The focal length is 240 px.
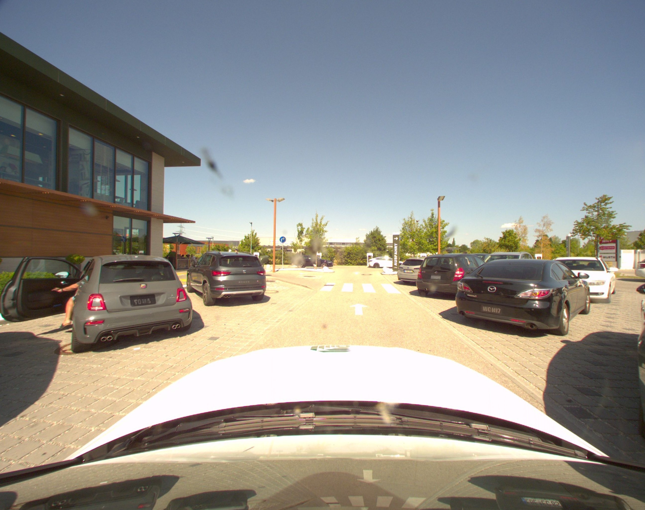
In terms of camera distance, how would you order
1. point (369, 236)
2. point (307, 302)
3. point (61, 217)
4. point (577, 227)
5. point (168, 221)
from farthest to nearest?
1. point (369, 236)
2. point (577, 227)
3. point (168, 221)
4. point (61, 217)
5. point (307, 302)

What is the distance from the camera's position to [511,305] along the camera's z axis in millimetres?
4487

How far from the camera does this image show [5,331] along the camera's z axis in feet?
14.6

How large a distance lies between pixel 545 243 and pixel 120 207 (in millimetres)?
61821

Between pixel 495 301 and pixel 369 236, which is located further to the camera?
pixel 369 236

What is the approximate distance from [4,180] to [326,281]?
13883 millimetres

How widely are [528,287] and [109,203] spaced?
1804 centimetres

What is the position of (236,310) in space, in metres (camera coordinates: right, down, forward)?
(-2.49, 1.55, 6.62)

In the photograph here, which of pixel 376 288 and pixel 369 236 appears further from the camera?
pixel 369 236

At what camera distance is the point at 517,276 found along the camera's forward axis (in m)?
4.99

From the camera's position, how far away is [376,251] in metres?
36.9

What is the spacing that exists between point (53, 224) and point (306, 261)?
716 inches

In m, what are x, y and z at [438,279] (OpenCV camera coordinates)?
(3.81, 0.86, 8.29)

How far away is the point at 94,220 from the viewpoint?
543 inches

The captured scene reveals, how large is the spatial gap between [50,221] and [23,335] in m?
11.5

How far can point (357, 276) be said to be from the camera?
16682mm

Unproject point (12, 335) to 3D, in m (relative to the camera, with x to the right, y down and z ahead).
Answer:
(-5.57, 1.43, 4.28)

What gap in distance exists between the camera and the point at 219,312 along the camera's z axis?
20.7 ft

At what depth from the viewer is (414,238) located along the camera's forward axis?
65.6ft

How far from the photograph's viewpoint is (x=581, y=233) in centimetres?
2008

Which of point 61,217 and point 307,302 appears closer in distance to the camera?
point 307,302

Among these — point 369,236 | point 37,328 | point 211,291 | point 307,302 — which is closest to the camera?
point 37,328

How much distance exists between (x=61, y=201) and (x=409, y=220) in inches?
874
